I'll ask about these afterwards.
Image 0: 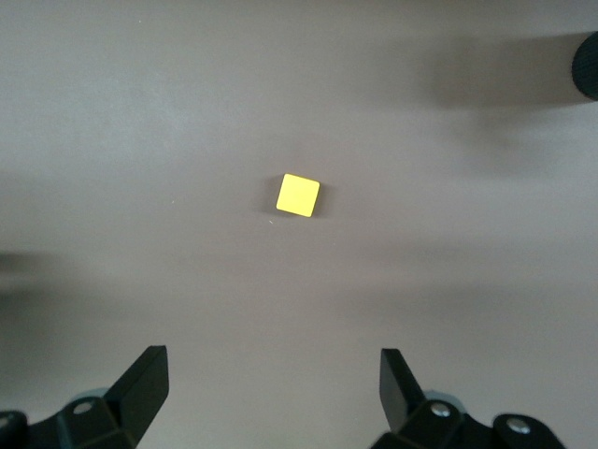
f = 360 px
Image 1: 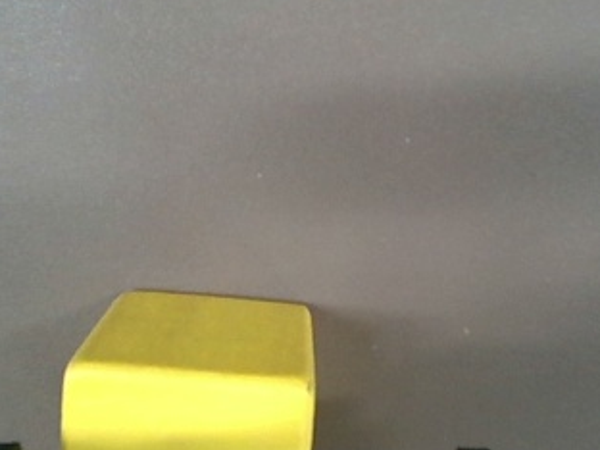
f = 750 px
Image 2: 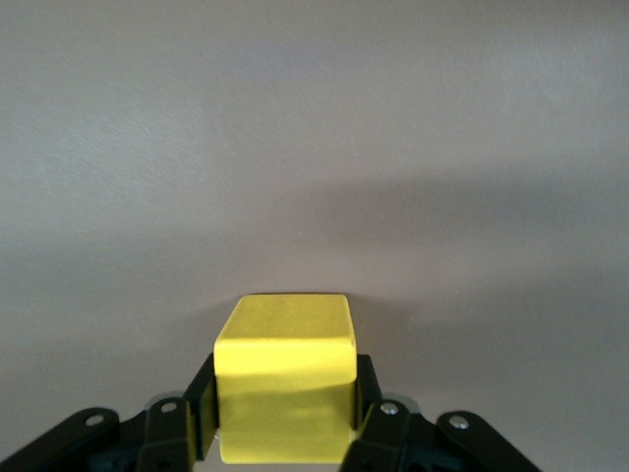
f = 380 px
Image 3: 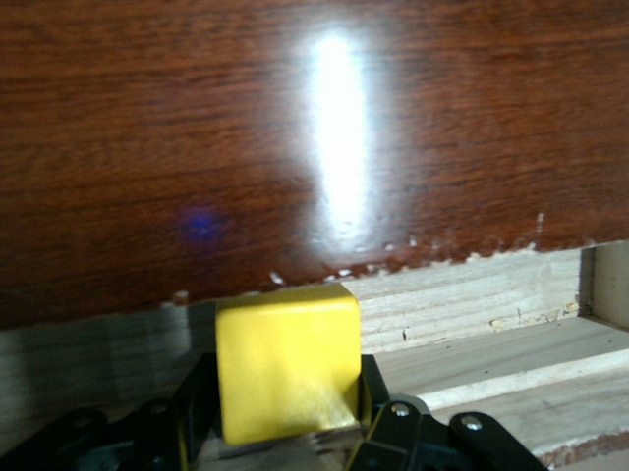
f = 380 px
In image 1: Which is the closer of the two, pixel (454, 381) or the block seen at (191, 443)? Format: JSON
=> {"value": "block seen at (191, 443)"}
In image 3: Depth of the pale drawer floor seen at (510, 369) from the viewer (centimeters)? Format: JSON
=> {"value_cm": 17}
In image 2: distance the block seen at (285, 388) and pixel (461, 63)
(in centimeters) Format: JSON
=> {"value_cm": 15}
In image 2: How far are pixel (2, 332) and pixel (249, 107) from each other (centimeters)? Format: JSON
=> {"value_cm": 17}
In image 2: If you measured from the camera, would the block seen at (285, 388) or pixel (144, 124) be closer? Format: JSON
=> {"value": "block seen at (285, 388)"}
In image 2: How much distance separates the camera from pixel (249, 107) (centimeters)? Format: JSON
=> {"value_cm": 17}
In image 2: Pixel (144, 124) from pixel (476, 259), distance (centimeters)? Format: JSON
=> {"value_cm": 16}
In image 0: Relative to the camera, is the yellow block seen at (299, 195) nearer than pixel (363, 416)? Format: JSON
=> {"value": true}
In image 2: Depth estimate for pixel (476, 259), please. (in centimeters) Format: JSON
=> {"value_cm": 18}
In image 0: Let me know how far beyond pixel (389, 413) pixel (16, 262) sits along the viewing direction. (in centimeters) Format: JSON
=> {"value_cm": 43}
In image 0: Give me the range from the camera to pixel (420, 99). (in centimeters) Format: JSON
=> {"value_cm": 52}
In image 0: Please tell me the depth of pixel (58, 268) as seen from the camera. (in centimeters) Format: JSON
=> {"value_cm": 56}
